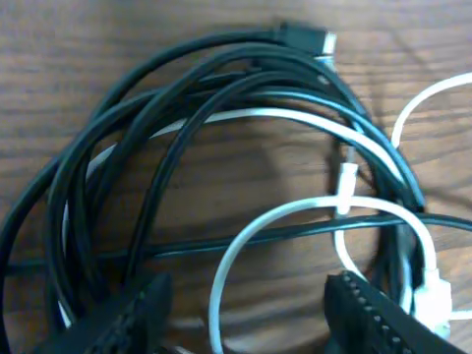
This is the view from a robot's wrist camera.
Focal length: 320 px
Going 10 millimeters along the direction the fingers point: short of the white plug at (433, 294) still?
yep
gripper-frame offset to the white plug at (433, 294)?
7.6 centimeters right / 2.7 centimeters down / 2.4 centimeters forward
